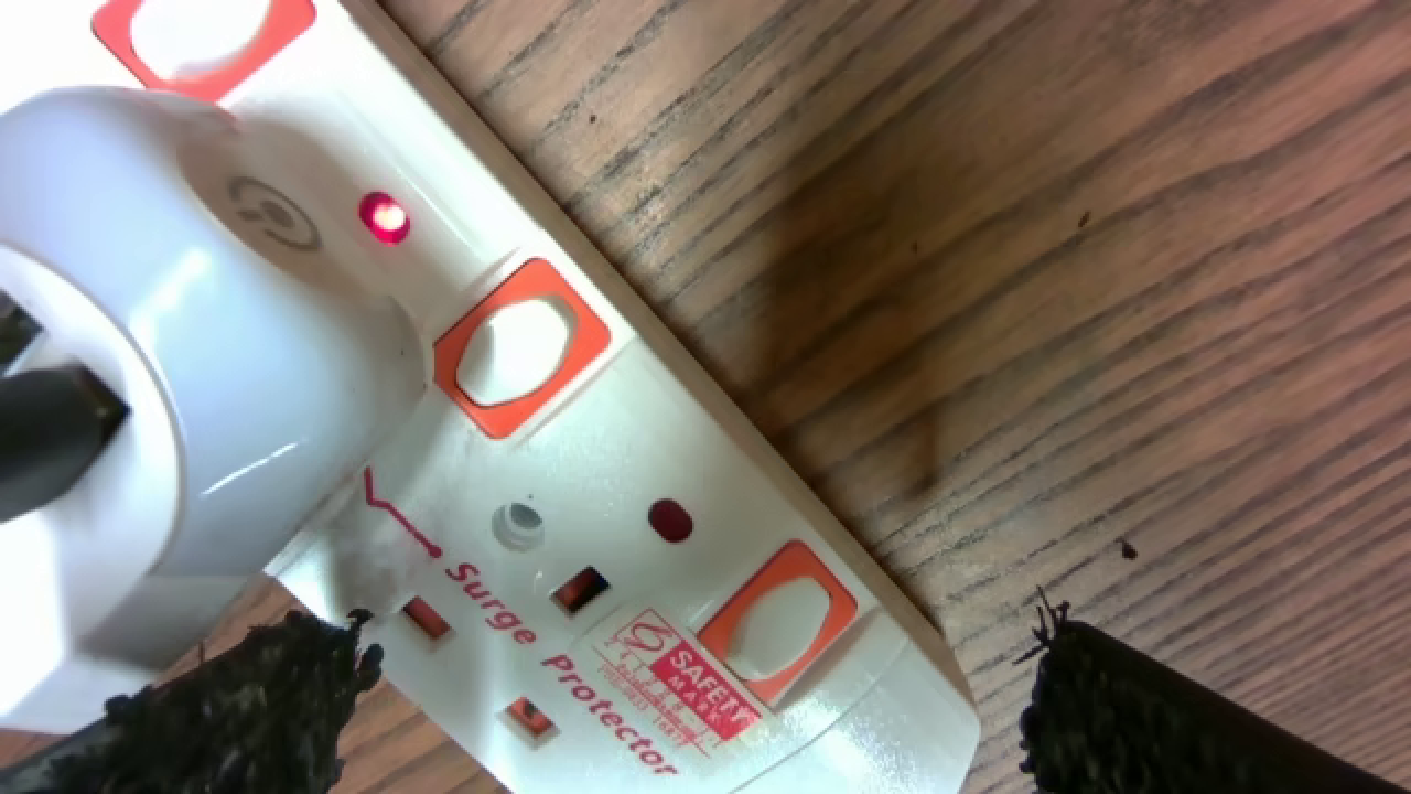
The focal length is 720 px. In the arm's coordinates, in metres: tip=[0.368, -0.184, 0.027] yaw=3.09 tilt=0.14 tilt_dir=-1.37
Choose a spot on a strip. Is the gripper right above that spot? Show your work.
Strip: pixel (660, 550)
Where the gripper would land: (700, 617)
Gap right in the picture ≈ -0.007 m
Gap up in the picture ≈ 0.010 m
Picture right, in the arm's axes = (cos(yaw), sin(yaw)) = (cos(3.09), sin(3.09)) = (-0.999, 0.052)
Picture up, in the arm's axes = (-sin(yaw), cos(yaw)) = (-0.052, -0.999)
Move = gap right * picture right + gap up * picture up = -0.007 * (-0.999, 0.052) + 0.010 * (-0.052, -0.999) = (0.006, -0.010) m
Target = tip + move = (0.368, -0.184) + (0.006, -0.010) = (0.374, -0.194) m
Distance to move = sqrt(0.006^2 + (-0.010)^2) = 0.012 m
Lined up (within 0.02 m)? 0.012 < 0.02, so yes
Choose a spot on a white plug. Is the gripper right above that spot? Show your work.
White plug: pixel (179, 378)
Where the gripper would land: (700, 617)
Gap right in the picture ≈ -0.044 m
Gap up in the picture ≈ 0.044 m
Picture right, in the arm's axes = (cos(yaw), sin(yaw)) = (cos(3.09), sin(3.09)) = (-0.999, 0.052)
Picture up, in the arm's axes = (-sin(yaw), cos(yaw)) = (-0.052, -0.999)
Move = gap right * picture right + gap up * picture up = -0.044 * (-0.999, 0.052) + 0.044 * (-0.052, -0.999) = (0.042, -0.046) m
Target = tip + move = (0.368, -0.184) + (0.042, -0.046) = (0.410, -0.230) m
Distance to move = sqrt(0.042^2 + (-0.046)^2) = 0.062 m
Lined up (within 0.02 m)? 0.062 >= 0.02, so no
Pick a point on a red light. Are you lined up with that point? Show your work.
Red light: pixel (389, 217)
Where the gripper would land: (700, 617)
Gap right in the picture ≈ -0.041 m
Gap up in the picture ≈ 0.056 m
Picture right, in the arm's axes = (cos(yaw), sin(yaw)) = (cos(3.09), sin(3.09)) = (-0.999, 0.052)
Picture up, in the arm's axes = (-sin(yaw), cos(yaw)) = (-0.052, -0.999)
Move = gap right * picture right + gap up * picture up = -0.041 * (-0.999, 0.052) + 0.056 * (-0.052, -0.999) = (0.038, -0.058) m
Target = tip + move = (0.368, -0.184) + (0.038, -0.058) = (0.406, -0.242) m
Distance to move = sqrt(0.038^2 + (-0.058)^2) = 0.069 m
Lined up (within 0.02 m)? 0.069 >= 0.02, so no
